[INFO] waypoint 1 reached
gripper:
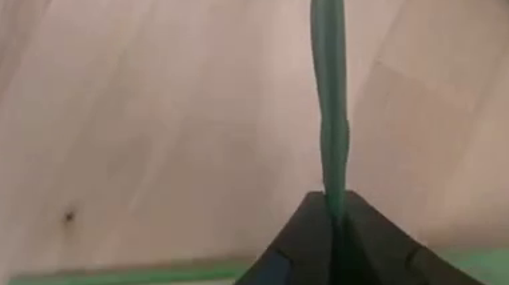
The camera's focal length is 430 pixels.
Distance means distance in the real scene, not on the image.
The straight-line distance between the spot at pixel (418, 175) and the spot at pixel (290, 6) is 7.0 cm.
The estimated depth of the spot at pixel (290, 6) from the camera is 12.8 cm.
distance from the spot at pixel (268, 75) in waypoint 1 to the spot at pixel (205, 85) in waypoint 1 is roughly 1.9 cm
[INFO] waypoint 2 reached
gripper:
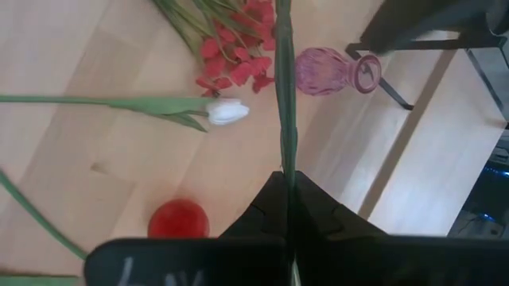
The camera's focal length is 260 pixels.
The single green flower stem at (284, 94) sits 9.5 cm from the camera.
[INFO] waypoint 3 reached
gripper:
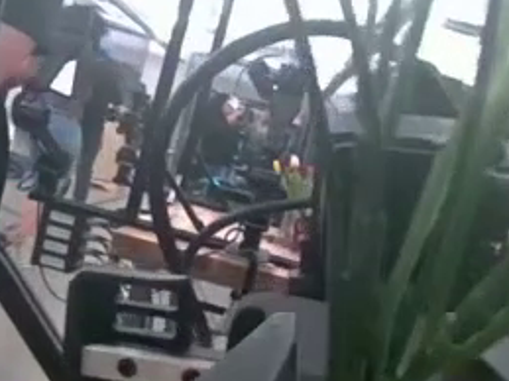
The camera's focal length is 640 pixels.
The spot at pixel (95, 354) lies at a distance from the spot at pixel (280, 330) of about 11.2 cm.
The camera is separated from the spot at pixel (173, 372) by 18.9 cm.
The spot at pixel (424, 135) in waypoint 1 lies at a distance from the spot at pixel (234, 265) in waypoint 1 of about 7.6 cm.
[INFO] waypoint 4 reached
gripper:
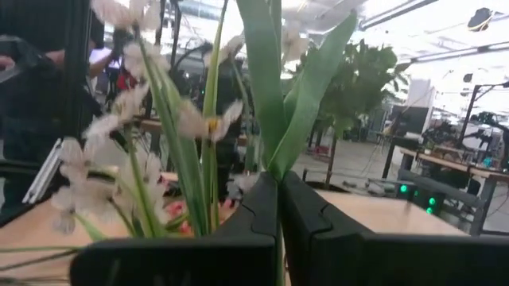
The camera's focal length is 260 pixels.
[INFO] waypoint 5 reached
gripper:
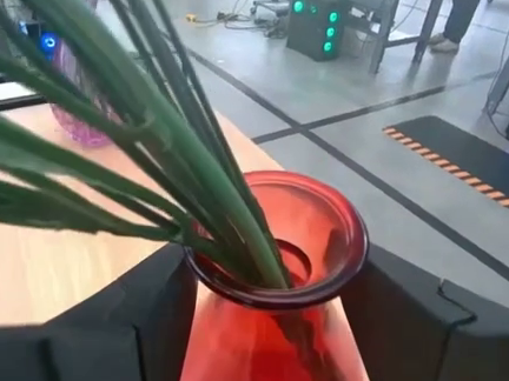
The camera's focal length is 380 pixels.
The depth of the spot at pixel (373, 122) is 267.2 cm.
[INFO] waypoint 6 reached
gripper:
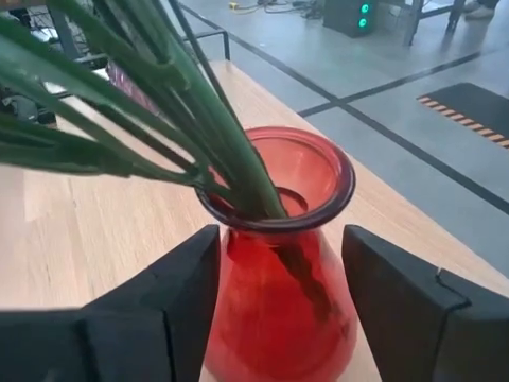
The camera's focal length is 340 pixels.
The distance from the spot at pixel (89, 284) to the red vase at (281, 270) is 31.3 cm.
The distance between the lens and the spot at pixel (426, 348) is 6.7 cm.
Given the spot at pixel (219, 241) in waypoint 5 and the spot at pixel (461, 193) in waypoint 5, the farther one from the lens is the spot at pixel (461, 193) in waypoint 5.
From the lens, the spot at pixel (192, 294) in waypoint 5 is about 9.7 cm away.
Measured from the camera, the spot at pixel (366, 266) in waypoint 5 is 9.0 cm away.
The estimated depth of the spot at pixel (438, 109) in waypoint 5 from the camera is 292.7 cm.
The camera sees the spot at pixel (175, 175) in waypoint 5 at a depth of 7.5 cm.
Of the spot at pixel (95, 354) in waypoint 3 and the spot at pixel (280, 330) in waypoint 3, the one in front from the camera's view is the spot at pixel (280, 330) in waypoint 3.
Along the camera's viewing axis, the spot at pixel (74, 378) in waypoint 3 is 19.1 cm out.
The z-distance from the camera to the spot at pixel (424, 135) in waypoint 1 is 14.3 cm.
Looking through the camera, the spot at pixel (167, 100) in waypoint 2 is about 25.5 cm away.
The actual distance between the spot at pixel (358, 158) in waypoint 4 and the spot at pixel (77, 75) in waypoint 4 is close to 413.4 cm.
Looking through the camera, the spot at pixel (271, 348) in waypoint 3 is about 8.7 cm away.
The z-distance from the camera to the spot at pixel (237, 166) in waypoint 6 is 8.8 cm.
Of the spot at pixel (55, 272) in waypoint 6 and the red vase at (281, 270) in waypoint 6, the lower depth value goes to the red vase at (281, 270) in waypoint 6.
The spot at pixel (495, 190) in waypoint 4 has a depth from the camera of 296.4 cm.
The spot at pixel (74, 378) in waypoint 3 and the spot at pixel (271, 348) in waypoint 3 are 12.3 cm apart.
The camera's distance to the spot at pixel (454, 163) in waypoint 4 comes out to 304.0 cm.
